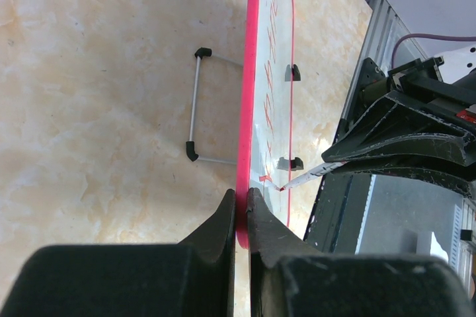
(1) Along the approach direction, how far must the gripper still advance to reach the marker at x=325, y=168? Round it.
Solution: 9 cm
(2) To grab the marker at x=325, y=168, do I steer left or right?
Solution: right
